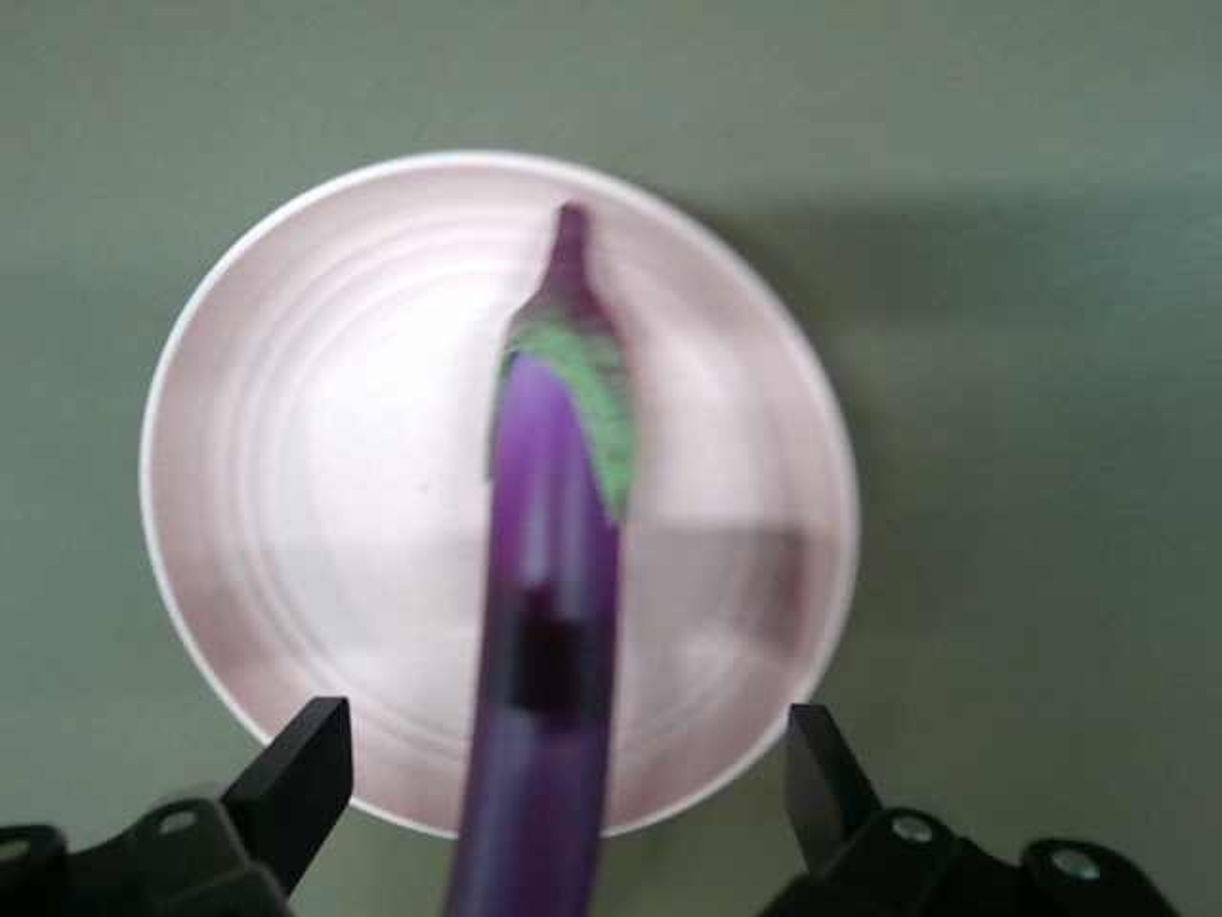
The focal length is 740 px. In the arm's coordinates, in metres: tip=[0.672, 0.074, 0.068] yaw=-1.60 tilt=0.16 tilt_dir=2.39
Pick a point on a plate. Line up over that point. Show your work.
Plate: pixel (316, 488)
Where the gripper would land: (583, 703)
Gap right in the picture ≈ -0.087 m
Gap up in the picture ≈ 0.043 m
Picture right, in the arm's axes = (cos(yaw), sin(yaw)) = (cos(-1.60), sin(-1.60)) = (-0.029, -1.000)
Picture up, in the arm's axes = (-sin(yaw), cos(yaw)) = (1.000, -0.029)
Move = gap right × picture right + gap up × picture up = -0.087 × (-0.029, -1.000) + 0.043 × (1.000, -0.029) = (0.046, 0.086) m
New position = tip + move = (0.672, 0.074) + (0.046, 0.086) = (0.718, 0.160) m
Length of the move = √(0.046² + 0.086²) = 0.098 m
Lined up before moving (within 0.02 m)? 0.098 ≥ 0.02, so no
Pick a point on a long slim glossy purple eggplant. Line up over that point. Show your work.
Long slim glossy purple eggplant: pixel (537, 774)
Where the gripper would land: (583, 703)
Gap right in the picture ≈ -0.011 m
Gap up in the picture ≈ -0.017 m
Picture right, in the arm's axes = (cos(yaw), sin(yaw)) = (cos(-1.60), sin(-1.60)) = (-0.029, -1.000)
Picture up, in the arm's axes = (-sin(yaw), cos(yaw)) = (1.000, -0.029)
Move = gap right × picture right + gap up × picture up = -0.011 × (-0.029, -1.000) + (-0.017) × (1.000, -0.029) = (-0.017, 0.011) m
New position = tip + move = (0.672, 0.074) + (-0.017, 0.011) = (0.655, 0.085) m
Length of the move = √((-0.017)² + 0.011²) = 0.02025 m
Lined up before moving (within 0.02 m)? 0.02025 ≥ 0.02, so no
